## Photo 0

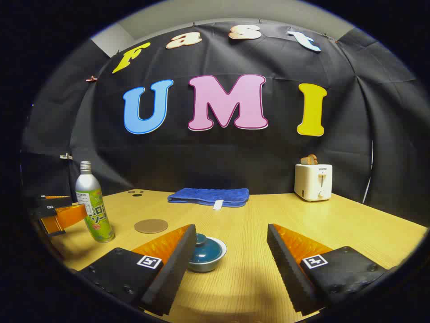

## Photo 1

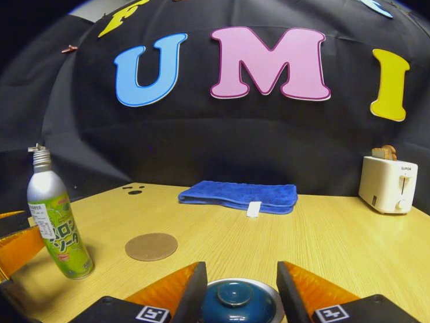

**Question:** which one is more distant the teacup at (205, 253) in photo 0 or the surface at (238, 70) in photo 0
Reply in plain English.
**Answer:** Looking at the teacup at (205, 253) in photo 0 and the surface at (238, 70) in photo 0, the one further back is the surface at (238, 70) in photo 0.

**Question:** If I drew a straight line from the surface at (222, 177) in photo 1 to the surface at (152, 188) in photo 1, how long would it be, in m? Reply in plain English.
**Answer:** The surface at (222, 177) in photo 1 and the surface at (152, 188) in photo 1 sit about 0.315 m from each other.

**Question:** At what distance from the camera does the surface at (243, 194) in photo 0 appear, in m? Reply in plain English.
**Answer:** The camera is separated from the surface at (243, 194) in photo 0 by 0.635 m.

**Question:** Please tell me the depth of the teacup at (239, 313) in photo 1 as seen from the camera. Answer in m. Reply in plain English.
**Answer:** The teacup at (239, 313) in photo 1 lies at roughly 0.085 m from the camera.

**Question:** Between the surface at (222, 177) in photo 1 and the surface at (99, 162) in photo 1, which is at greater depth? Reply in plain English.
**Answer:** Of the surface at (222, 177) in photo 1 and the surface at (99, 162) in photo 1, the one farther from the camera is the surface at (99, 162) in photo 1.

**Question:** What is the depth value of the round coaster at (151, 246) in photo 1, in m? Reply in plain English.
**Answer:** The estimated depth of the round coaster at (151, 246) in photo 1 from the camera is 0.292 m.

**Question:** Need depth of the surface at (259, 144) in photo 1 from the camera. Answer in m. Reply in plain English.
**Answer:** The distance between the lens and the surface at (259, 144) in photo 1 is 0.600 m.

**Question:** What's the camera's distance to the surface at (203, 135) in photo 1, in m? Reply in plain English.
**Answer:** By my estimate, the surface at (203, 135) in photo 1 is 0.642 m from the camera.

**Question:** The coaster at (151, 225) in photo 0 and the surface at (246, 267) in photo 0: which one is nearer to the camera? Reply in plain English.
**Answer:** Between the coaster at (151, 225) in photo 0 and the surface at (246, 267) in photo 0, the one that comes first in depth is the surface at (246, 267) in photo 0.

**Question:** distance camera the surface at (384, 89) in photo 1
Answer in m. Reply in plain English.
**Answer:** The range from the camera to the surface at (384, 89) in photo 1 is 0.383 m.

